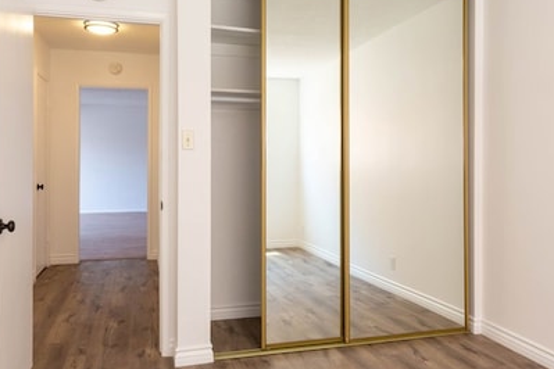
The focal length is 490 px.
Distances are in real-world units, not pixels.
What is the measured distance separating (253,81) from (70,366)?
6.84 ft

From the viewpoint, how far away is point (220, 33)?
10.3ft

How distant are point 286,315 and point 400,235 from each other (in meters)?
0.95

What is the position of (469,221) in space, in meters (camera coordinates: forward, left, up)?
(3.41, -1.35, -0.25)

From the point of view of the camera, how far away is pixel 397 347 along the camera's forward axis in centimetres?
315

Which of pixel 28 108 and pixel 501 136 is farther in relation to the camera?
pixel 501 136

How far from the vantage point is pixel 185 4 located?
9.29 ft

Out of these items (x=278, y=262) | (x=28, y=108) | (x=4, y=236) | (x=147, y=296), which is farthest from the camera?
(x=147, y=296)

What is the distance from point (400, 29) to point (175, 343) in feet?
8.26

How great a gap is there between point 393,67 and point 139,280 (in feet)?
11.0

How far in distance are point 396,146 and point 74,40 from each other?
386 cm

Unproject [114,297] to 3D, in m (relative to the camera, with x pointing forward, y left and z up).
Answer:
(4.39, 1.44, -1.00)

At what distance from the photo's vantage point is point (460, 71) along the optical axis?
336 centimetres

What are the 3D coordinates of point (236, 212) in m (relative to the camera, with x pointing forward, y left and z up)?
(3.63, 0.30, -0.21)

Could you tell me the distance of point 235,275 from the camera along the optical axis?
12.0 feet

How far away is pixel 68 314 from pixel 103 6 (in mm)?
2368

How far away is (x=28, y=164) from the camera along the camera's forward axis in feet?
8.60

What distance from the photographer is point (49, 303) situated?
419cm

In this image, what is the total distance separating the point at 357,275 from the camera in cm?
332

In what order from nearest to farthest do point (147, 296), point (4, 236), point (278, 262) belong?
1. point (4, 236)
2. point (278, 262)
3. point (147, 296)

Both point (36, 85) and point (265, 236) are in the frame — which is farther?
point (36, 85)

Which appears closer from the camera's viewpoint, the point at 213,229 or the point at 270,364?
the point at 270,364

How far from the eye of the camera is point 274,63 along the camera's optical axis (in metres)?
3.05
